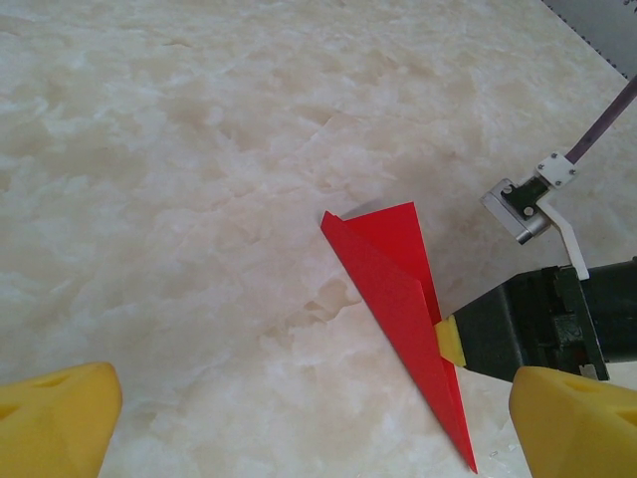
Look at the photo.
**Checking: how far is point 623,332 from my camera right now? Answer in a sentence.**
Point 623,332 is at a depth of 20.7 cm.

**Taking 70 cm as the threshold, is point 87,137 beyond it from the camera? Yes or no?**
no

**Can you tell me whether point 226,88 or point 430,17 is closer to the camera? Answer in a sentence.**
Between point 430,17 and point 226,88, the nearer to the camera turns out to be point 226,88.

